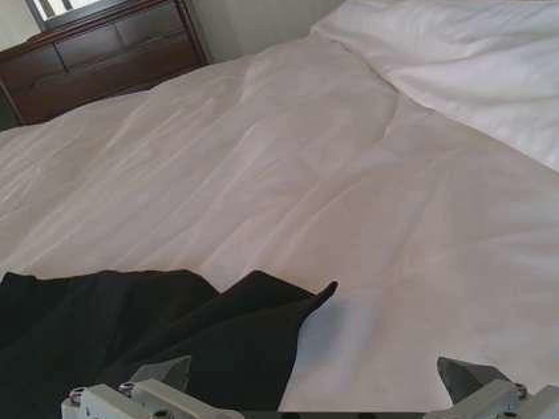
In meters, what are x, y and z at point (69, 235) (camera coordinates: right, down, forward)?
(-0.244, 0.031, 0.609)

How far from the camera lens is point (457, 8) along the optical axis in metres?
0.708

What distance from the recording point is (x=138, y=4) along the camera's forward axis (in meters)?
2.833

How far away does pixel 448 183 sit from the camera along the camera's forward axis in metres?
0.433

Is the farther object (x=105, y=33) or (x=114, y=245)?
(x=105, y=33)

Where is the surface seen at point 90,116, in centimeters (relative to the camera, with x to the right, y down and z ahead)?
(-46.8, -23.1, 132.2)

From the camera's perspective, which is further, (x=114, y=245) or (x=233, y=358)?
(x=114, y=245)

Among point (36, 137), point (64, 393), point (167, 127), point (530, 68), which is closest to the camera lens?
point (64, 393)

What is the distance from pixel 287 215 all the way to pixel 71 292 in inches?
8.20

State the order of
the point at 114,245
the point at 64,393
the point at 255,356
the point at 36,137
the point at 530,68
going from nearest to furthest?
the point at 255,356, the point at 64,393, the point at 530,68, the point at 114,245, the point at 36,137

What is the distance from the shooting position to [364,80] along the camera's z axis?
84.2 cm

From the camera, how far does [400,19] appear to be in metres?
0.889

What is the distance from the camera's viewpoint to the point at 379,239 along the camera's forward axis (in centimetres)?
38.7

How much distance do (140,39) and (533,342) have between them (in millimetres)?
2952

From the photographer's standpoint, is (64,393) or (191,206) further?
(191,206)

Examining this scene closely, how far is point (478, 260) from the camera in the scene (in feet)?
1.092

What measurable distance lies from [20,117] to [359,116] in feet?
9.300

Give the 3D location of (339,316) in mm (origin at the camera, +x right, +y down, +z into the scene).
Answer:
(38, 68, 328)

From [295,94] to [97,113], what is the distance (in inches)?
27.52

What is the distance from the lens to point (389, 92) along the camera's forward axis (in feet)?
2.529

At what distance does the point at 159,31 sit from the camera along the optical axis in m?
2.890

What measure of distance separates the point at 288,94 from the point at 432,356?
0.629m

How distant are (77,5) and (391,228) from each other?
10.929 feet
